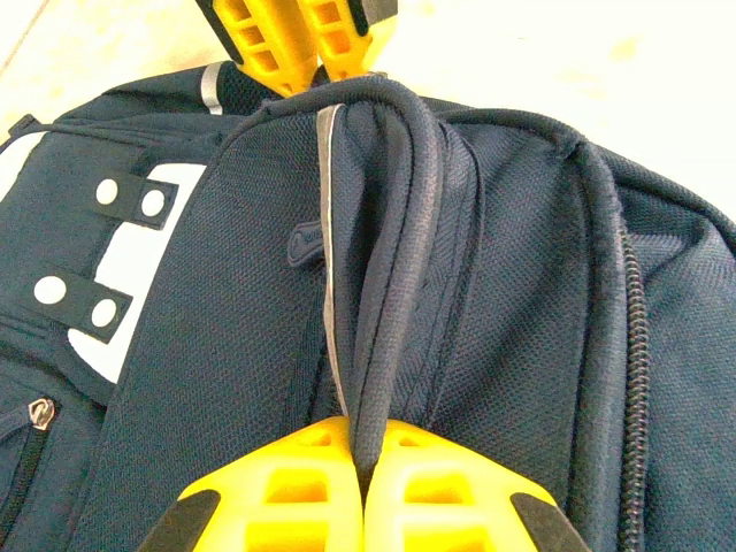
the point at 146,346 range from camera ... 180 millimeters
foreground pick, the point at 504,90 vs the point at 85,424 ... the point at 85,424
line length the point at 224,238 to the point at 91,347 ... 108 millimeters
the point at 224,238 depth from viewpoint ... 178 millimeters
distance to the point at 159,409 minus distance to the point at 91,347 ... -62 millimeters
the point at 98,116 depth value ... 298 millimeters
